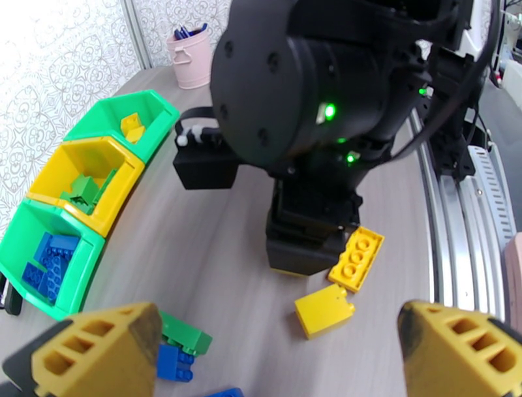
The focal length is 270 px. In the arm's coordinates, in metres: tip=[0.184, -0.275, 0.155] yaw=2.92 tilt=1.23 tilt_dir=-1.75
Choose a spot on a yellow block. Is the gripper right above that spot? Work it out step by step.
Yellow block: at (323, 311)
Going straight down, the gripper lands at: (297, 362)
Error right in the picture ≈ 0.023 m
Error up in the picture ≈ 0.038 m
Picture right, in the arm's axes = (cos(yaw), sin(yaw)) = (cos(2.92), sin(2.92)) = (-0.976, 0.220)
Picture up, in the arm's axes = (-sin(yaw), cos(yaw)) = (-0.220, -0.976)
Move = error right * picture right + error up * picture up = 0.023 * (-0.976, 0.220) + 0.038 * (-0.220, -0.976) = (-0.031, -0.032) m
New position = tip + move = (0.184, -0.275) + (-0.031, -0.032) = (0.153, -0.307) m
Distance to move = sqrt((-0.031)^2 + (-0.032)^2) = 0.045 m
Lined up (within 0.02 m)? 0.045 >= 0.02, so no
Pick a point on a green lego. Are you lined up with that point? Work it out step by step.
Green lego: at (191, 339)
Going straight down, the gripper lands at: (297, 362)
Error right in the picture ≈ -0.085 m
Error up in the picture ≈ 0.014 m
Picture right, in the arm's axes = (cos(yaw), sin(yaw)) = (cos(2.92), sin(2.92)) = (-0.976, 0.220)
Picture up, in the arm's axes = (-sin(yaw), cos(yaw)) = (-0.220, -0.976)
Move = error right * picture right + error up * picture up = -0.085 * (-0.976, 0.220) + 0.014 * (-0.220, -0.976) = (0.080, -0.032) m
New position = tip + move = (0.184, -0.275) + (0.080, -0.032) = (0.264, -0.307) m
Distance to move = sqrt(0.080^2 + (-0.032)^2) = 0.086 m
Lined up (within 0.02 m)? 0.086 >= 0.02, so no
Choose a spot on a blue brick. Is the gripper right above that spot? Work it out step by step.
Blue brick: at (173, 365)
Going straight down, the gripper lands at: (297, 362)
Error right in the picture ≈ -0.101 m
Error up in the picture ≈ -0.012 m
Picture right, in the arm's axes = (cos(yaw), sin(yaw)) = (cos(2.92), sin(2.92)) = (-0.976, 0.220)
Picture up, in the arm's axes = (-sin(yaw), cos(yaw)) = (-0.220, -0.976)
Move = error right * picture right + error up * picture up = -0.101 * (-0.976, 0.220) + (-0.012) * (-0.220, -0.976) = (0.101, -0.011) m
New position = tip + move = (0.184, -0.275) + (0.101, -0.011) = (0.285, -0.286) m
Distance to move = sqrt(0.101^2 + (-0.011)^2) = 0.102 m
Lined up (within 0.02 m)? 0.102 >= 0.02, so no
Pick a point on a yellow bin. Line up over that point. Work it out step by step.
Yellow bin: at (93, 157)
Going straight down, the gripper lands at: (297, 362)
Error right in the picture ≈ -0.289 m
Error up in the picture ≈ 0.245 m
Picture right, in the arm's axes = (cos(yaw), sin(yaw)) = (cos(2.92), sin(2.92)) = (-0.976, 0.220)
Picture up, in the arm's axes = (-sin(yaw), cos(yaw)) = (-0.220, -0.976)
Move = error right * picture right + error up * picture up = -0.289 * (-0.976, 0.220) + 0.245 * (-0.220, -0.976) = (0.228, -0.303) m
New position = tip + move = (0.184, -0.275) + (0.228, -0.303) = (0.412, -0.578) m
Distance to move = sqrt(0.228^2 + (-0.303)^2) = 0.379 m
Lined up to begin with (within 0.02 m)? 0.379 >= 0.02, so no
